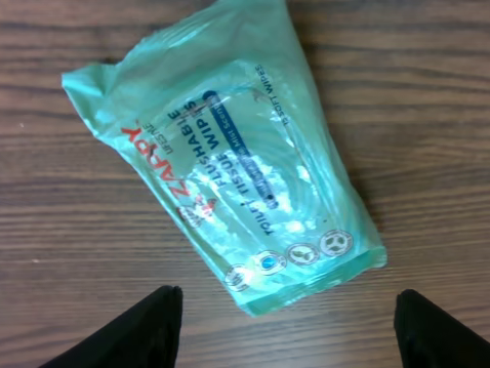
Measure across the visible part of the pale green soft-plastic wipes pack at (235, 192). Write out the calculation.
Actual span: about 12.4 cm
Edge pixels: (167, 28), (283, 306)
Apparent span = sqrt((283 - 167)^2 + (306 - 28)^2) = 301 px
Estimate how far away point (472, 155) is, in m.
0.146
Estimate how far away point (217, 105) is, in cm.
10.7
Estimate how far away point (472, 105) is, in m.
0.135
